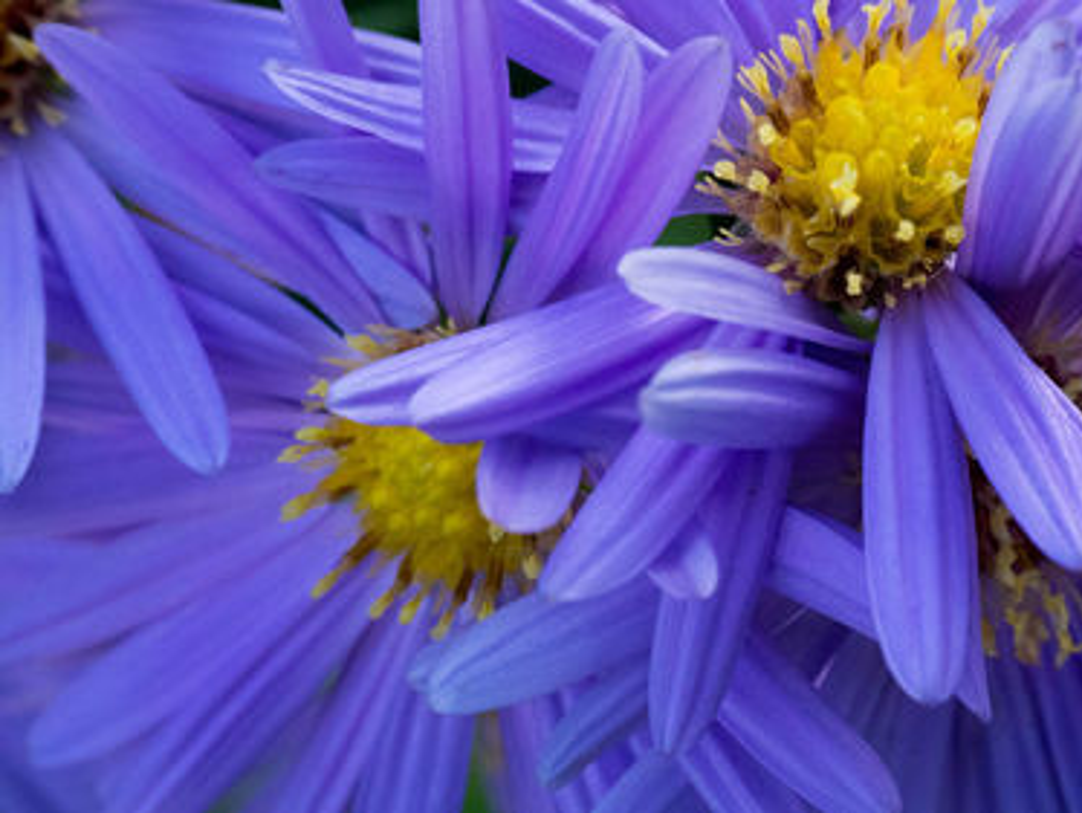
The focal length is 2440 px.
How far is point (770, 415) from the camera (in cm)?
8.5
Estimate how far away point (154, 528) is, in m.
0.108
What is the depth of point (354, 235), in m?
0.099
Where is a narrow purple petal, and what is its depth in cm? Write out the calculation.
Location: (918, 516)
Edges: (901, 308), (933, 701)
Size in the image = √((933 - 901)² + (701 - 308)²) = 394 px
Real size ≈ 1.4 cm
Depth = focal length × real size / size in the image = 2440 × 1.4 / 394 = 8.7 cm
